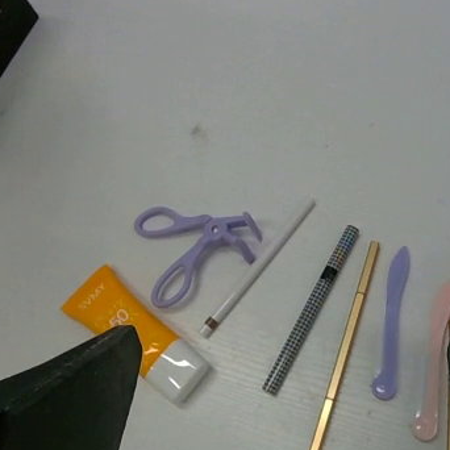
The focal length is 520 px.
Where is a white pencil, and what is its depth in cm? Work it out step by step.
Position in the image: (261, 263)
Endpoints: (202, 335), (314, 199)
Size in the image = sqrt((314 - 202)^2 + (335 - 199)^2) = 176 px
Physical size: about 12.7 cm
Distance = focal length * physical size / size in the image = 520 * 12.7 / 176 = 37.5 cm
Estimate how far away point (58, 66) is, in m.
0.477
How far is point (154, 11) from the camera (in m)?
0.488
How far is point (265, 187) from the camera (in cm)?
39.7
